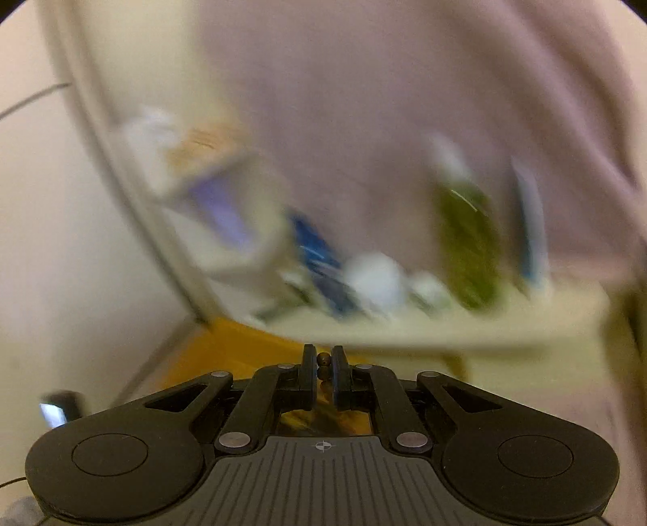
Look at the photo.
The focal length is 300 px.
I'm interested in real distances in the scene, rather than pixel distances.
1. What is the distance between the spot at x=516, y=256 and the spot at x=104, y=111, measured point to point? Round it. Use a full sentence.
In the real scene, the spot at x=516, y=256 and the spot at x=104, y=111 are separated by 78 cm, point to point.
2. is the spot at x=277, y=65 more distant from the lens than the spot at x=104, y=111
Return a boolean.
false
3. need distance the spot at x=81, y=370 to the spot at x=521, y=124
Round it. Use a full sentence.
The actual distance between the spot at x=81, y=370 and the spot at x=521, y=124 is close to 76 cm.
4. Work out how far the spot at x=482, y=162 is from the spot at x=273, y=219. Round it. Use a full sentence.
The real-world distance between the spot at x=482, y=162 and the spot at x=273, y=219 is approximately 29 cm.
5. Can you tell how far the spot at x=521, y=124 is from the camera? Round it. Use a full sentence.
The camera is separated from the spot at x=521, y=124 by 19 cm.
